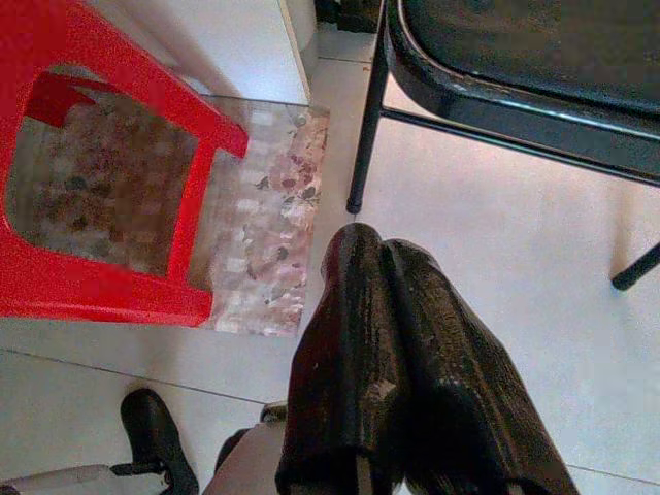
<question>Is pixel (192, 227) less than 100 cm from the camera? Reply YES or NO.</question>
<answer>YES</answer>
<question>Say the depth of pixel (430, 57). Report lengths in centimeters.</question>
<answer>24.2 cm</answer>
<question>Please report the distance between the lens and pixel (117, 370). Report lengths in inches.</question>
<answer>24.6 in</answer>
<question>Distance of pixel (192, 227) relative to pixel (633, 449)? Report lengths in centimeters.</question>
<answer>67.0 cm</answer>
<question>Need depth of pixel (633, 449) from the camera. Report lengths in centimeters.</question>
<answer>57.1 cm</answer>
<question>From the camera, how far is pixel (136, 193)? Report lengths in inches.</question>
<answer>25.8 in</answer>
